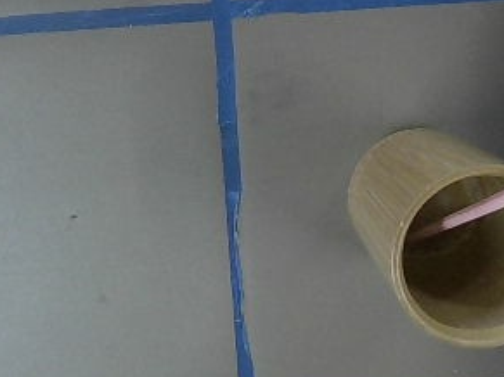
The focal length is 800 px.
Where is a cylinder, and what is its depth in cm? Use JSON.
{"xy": [484, 282], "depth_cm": 41.1}
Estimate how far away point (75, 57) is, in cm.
44.3
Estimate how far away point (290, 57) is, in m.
0.45
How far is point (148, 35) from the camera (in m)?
0.44
